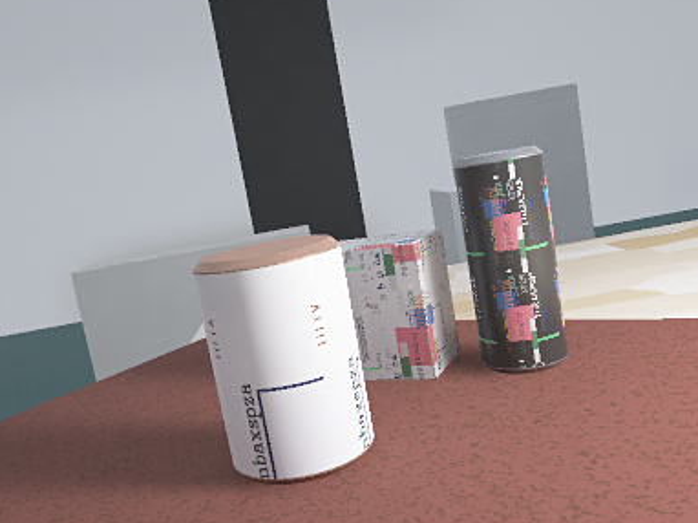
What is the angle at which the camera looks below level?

8°

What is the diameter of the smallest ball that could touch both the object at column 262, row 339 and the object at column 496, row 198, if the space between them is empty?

0.102 m

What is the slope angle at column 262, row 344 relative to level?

90°

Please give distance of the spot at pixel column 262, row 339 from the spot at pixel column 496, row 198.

0.172 m

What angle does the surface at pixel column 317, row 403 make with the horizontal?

90°

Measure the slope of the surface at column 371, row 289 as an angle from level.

90°

